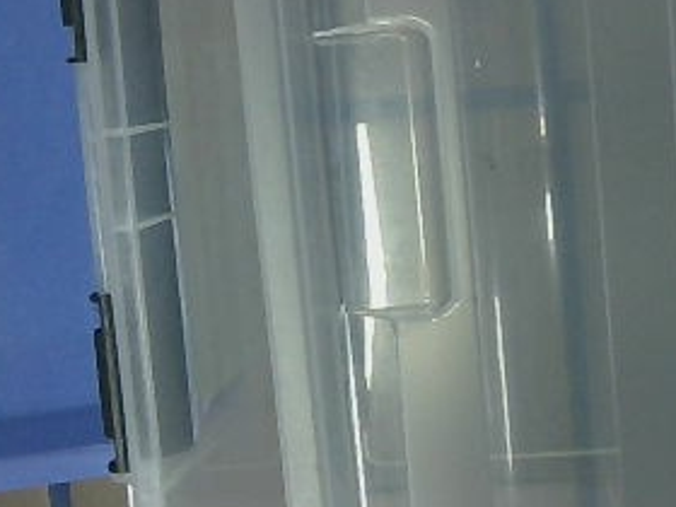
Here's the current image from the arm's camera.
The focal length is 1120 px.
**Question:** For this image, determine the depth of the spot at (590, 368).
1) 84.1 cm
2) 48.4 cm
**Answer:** 2)

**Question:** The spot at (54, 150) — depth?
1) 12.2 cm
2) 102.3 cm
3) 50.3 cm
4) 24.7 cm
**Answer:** 3)

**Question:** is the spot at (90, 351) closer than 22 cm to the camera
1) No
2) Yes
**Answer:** 1)

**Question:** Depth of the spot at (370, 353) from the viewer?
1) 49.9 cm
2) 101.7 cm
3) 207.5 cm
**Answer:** 1)

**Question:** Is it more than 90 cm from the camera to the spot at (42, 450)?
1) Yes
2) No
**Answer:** 2)

